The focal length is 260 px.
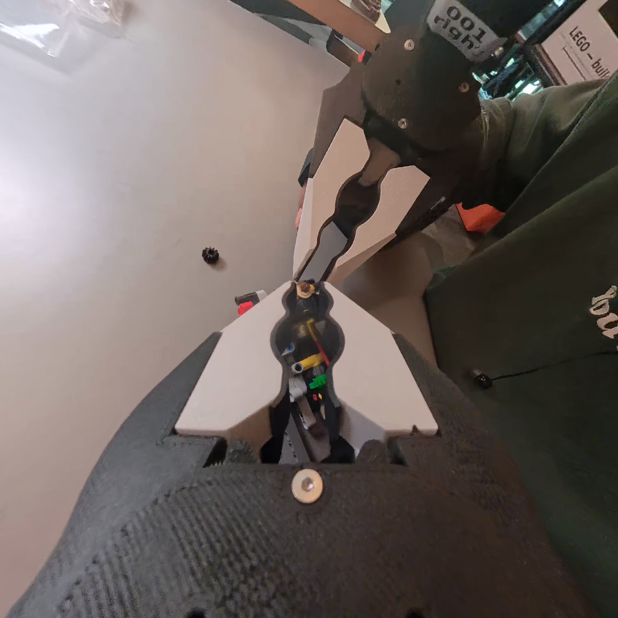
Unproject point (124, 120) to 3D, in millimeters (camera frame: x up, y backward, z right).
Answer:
(169, -232, -166)

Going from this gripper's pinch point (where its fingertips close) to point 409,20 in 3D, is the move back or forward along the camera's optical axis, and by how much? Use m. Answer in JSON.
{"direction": "forward", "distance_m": 0.682}

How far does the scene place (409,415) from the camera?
0.222 ft

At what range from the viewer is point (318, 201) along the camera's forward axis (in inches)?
6.36

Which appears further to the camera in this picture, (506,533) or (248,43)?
(248,43)

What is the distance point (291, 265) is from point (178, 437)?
0.20 metres

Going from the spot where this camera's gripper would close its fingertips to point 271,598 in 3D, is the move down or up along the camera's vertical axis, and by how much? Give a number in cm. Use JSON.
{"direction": "down", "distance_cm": 5.7}

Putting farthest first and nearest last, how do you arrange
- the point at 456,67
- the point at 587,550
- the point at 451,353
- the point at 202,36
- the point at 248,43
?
the point at 248,43 > the point at 202,36 > the point at 451,353 > the point at 587,550 > the point at 456,67

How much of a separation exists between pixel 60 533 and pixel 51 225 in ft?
0.60

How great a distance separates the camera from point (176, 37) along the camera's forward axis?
0.30 metres

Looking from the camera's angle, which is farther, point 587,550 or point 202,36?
point 202,36

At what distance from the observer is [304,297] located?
0.572 ft

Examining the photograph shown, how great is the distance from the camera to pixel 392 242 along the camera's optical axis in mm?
323

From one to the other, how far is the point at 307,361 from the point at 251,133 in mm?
272

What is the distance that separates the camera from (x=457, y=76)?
154 millimetres

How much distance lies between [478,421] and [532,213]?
0.30 m

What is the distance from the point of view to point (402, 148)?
0.17m

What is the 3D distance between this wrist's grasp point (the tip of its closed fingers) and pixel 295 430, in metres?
0.11

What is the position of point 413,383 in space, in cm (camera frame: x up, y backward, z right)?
(-2.2, -7.6, 3.1)

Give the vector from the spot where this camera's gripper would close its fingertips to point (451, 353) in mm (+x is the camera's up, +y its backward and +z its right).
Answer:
(-61, -120, 150)

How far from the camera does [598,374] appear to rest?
184mm

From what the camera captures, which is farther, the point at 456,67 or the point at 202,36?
the point at 202,36

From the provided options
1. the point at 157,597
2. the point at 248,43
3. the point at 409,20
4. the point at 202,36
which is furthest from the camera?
the point at 409,20

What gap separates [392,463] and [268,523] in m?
0.03

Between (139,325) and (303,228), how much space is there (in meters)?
0.13

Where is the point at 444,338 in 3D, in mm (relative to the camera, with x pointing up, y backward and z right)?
(-32, -282, 147)

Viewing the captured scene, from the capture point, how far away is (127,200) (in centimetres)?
20.6
